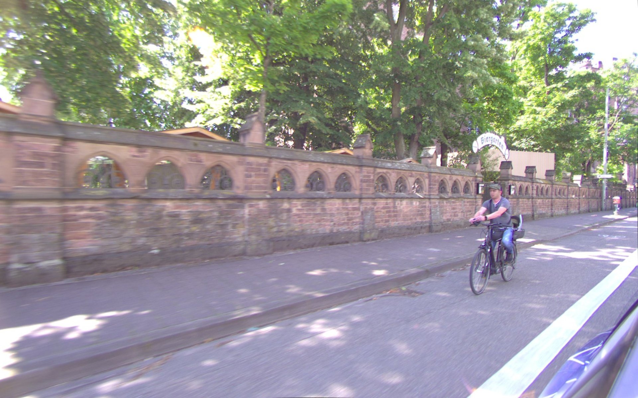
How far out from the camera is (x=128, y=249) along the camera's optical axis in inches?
210

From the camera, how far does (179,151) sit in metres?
5.93

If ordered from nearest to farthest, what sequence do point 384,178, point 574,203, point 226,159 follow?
point 226,159, point 384,178, point 574,203

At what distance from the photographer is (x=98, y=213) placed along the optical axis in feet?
16.7

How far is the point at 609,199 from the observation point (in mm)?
30266

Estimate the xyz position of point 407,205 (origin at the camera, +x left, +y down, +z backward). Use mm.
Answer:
(-2906, 308, -10376)

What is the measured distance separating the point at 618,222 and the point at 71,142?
24.3 meters

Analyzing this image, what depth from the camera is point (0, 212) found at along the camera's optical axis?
4369mm

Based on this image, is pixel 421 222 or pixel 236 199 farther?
pixel 421 222

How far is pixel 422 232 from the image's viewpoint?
10.7 metres

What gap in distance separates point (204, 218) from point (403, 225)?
630 cm

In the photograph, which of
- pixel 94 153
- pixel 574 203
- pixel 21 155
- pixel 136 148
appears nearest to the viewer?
pixel 21 155

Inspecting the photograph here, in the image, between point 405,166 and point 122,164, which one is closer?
point 122,164

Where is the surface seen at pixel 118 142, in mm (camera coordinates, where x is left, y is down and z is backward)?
(3132, -806, -5253)

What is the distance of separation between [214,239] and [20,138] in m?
3.17

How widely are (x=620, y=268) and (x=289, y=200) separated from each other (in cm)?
701

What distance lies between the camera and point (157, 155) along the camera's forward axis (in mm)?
5679

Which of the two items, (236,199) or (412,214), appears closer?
(236,199)

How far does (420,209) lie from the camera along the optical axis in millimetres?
10885

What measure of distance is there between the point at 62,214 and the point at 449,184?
1145cm

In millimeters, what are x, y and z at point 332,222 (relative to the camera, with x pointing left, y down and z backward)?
(-434, 652, -8303)

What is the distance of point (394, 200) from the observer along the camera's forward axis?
9953 mm

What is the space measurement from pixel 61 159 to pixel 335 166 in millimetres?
5566
